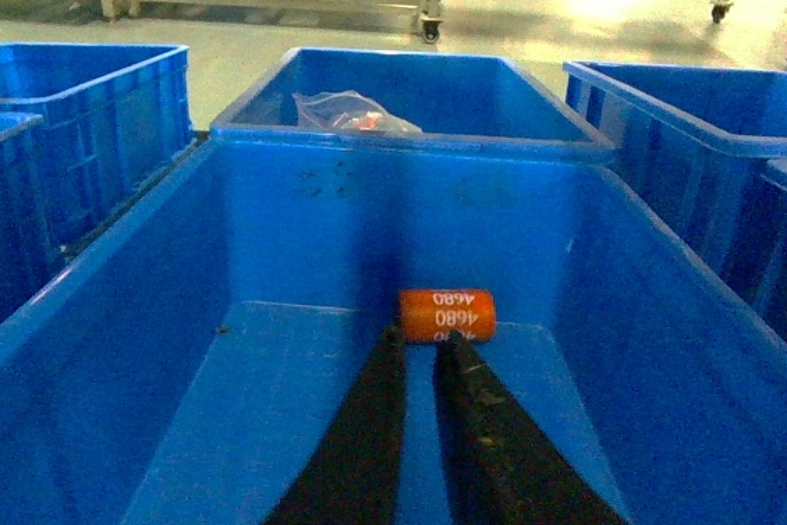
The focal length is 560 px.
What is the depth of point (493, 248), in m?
0.471
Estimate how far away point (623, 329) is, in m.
0.359
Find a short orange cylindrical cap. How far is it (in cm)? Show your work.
Position in the image: (447, 314)
Opposite edges: (400, 316), (495, 316)
Span in pixels = 495 − 400 = 95 px
Actual span ≈ 7.7 cm
Depth = focal length × actual span / span in pixels = 560 × 7.7 / 95 = 45.4 cm
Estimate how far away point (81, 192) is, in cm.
59.6
